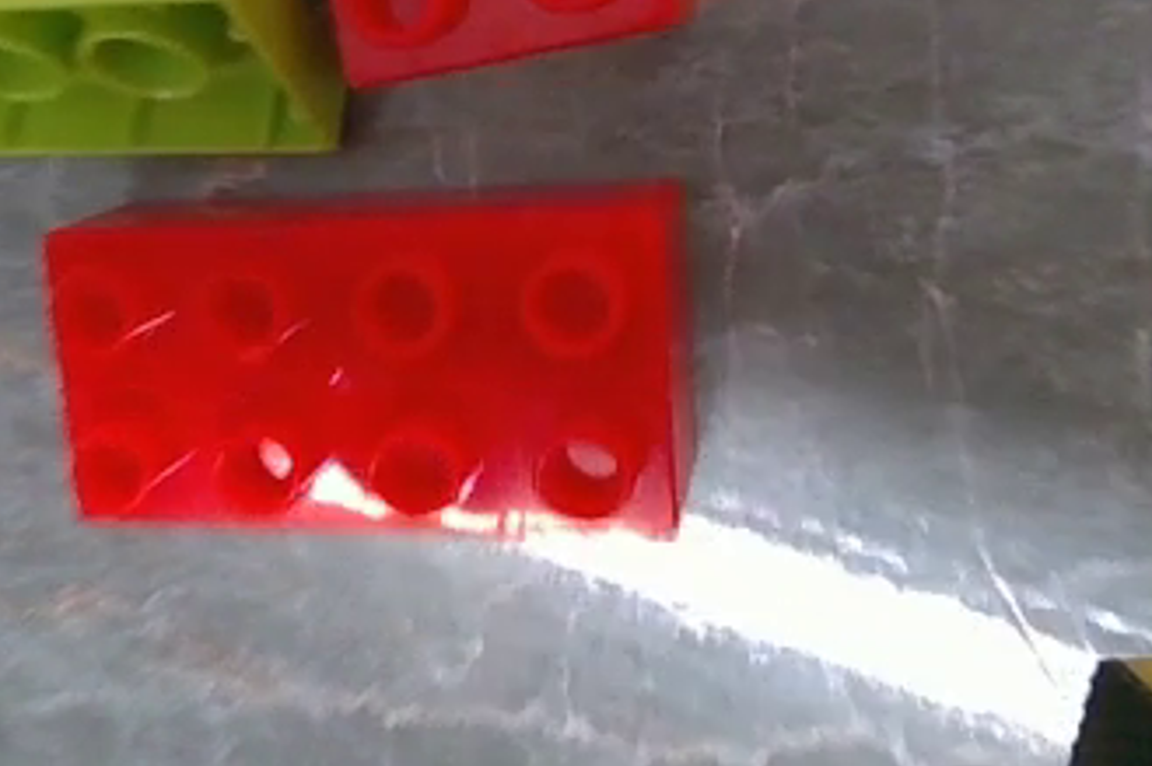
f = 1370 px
<question>If a detector's box slid from the long red brick located at [376, 358] onto the long lime brick located at [5, 26] by mistake, did it slide left or right? Format: JSON</question>
<answer>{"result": "left"}</answer>
<question>If this image loads line by line from the top down, which of the long lime brick located at [5, 26] or the long red brick located at [376, 358] appears on screen first? Format: JSON</question>
<answer>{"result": "the long lime brick"}</answer>
<question>If the long lime brick located at [5, 26] were turned to face the long red brick located at [376, 358], would it be facing to the left or right in the photo? Format: JSON</question>
<answer>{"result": "right"}</answer>
